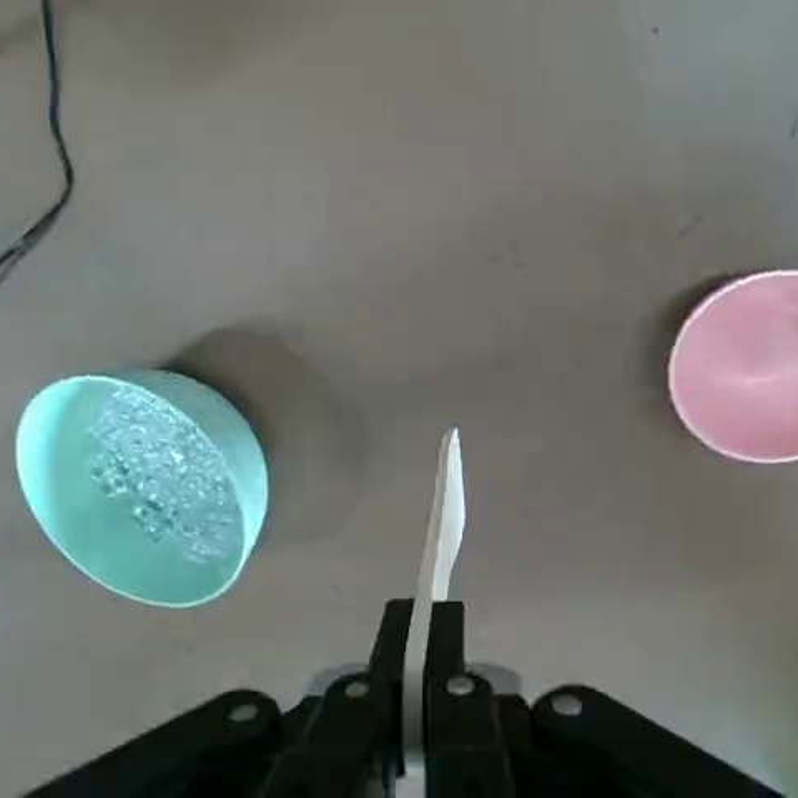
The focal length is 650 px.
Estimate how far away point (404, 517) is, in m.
0.550
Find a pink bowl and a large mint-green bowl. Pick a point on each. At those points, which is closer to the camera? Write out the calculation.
Pink bowl: at (782, 358), depth: about 41.0 cm
Large mint-green bowl: at (87, 524), depth: about 53.4 cm
Depths: 41.0 < 53.4
Closer: pink bowl
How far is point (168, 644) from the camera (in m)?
0.690
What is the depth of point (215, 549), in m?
0.538
